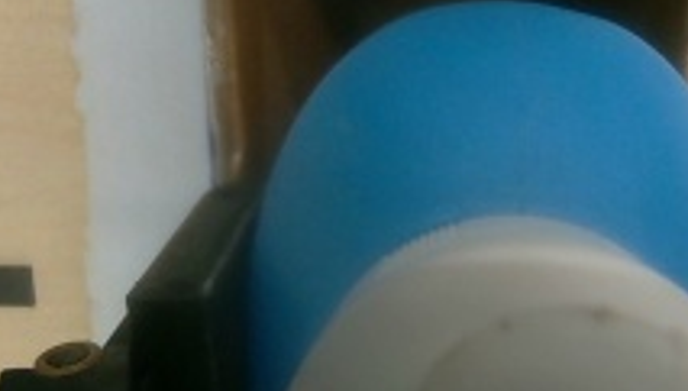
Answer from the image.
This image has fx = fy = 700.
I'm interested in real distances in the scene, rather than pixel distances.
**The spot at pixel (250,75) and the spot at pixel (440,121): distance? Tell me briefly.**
Just about 89 mm.

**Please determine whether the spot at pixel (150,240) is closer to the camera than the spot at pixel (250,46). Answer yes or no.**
No

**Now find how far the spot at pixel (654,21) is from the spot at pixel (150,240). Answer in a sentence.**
The distance is about 259 mm.

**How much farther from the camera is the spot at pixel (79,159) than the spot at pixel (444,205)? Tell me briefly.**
Estimated 280 mm.

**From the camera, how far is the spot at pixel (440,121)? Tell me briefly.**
Depth: 77 mm.

